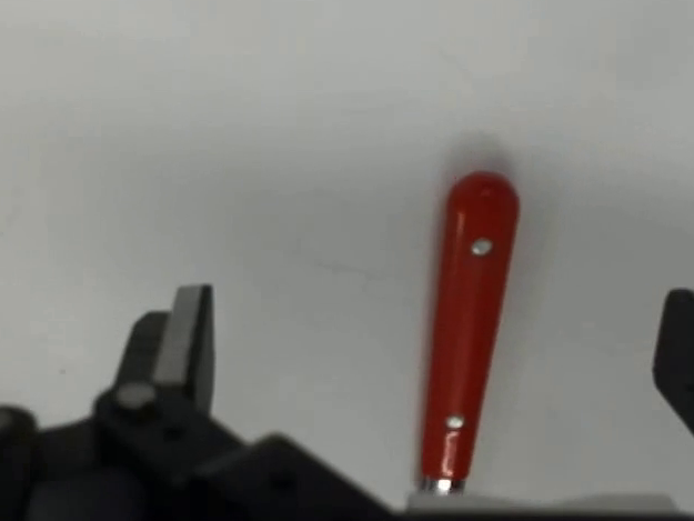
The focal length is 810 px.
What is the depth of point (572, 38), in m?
0.190
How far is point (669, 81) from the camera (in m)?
0.192
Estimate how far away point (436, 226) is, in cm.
20.7
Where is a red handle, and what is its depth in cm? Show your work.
Location: (483, 204)
Endpoints: (433, 327), (496, 335)
Size in pixels = sqrt((496 - 433)^2 + (335 - 327)^2) = 64 px
Actual size ≈ 1.6 cm
Distance from the camera = focal length * actual size / size in pixels = 810 * 1.6 / 64 = 20.2 cm
